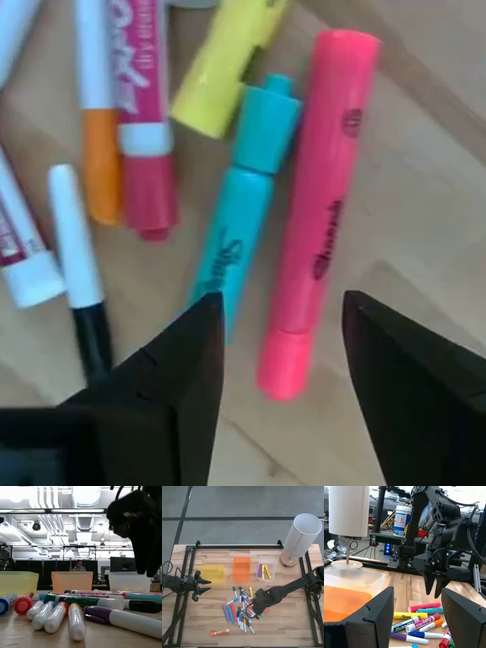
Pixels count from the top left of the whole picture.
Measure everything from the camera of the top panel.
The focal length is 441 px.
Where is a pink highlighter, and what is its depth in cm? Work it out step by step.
Pixel: (313, 215)
Edges: (270, 397), (350, 30)
Size in pixels = sqrt((350 - 270)^2 + (397 - 30)^2) = 376 px
Actual size ≈ 11.8 cm
Distance from the camera = focal length * actual size / size in pixels = 441 * 11.8 / 376 = 13.8 cm
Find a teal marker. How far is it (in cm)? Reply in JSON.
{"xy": [242, 222], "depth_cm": 14.3}
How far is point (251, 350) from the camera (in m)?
0.167
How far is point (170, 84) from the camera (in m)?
0.147
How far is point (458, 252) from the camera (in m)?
0.149
